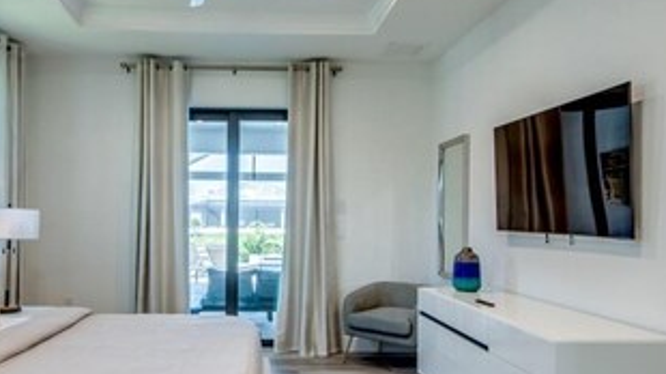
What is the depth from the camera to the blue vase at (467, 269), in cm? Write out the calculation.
Edge pixels: (466, 246), (466, 293)
Actual span across the line of sight ≈ 29.8 cm
Span in the image = 293 - 246 = 47 px
Focal length ≈ 570 px
Distance from the camera = focal length * actual span / span in the image = 570 * 29.8 / 47 = 361.4 cm
